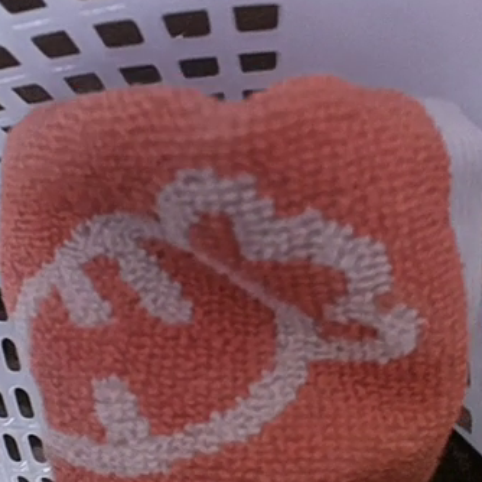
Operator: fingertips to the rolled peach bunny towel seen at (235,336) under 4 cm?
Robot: no
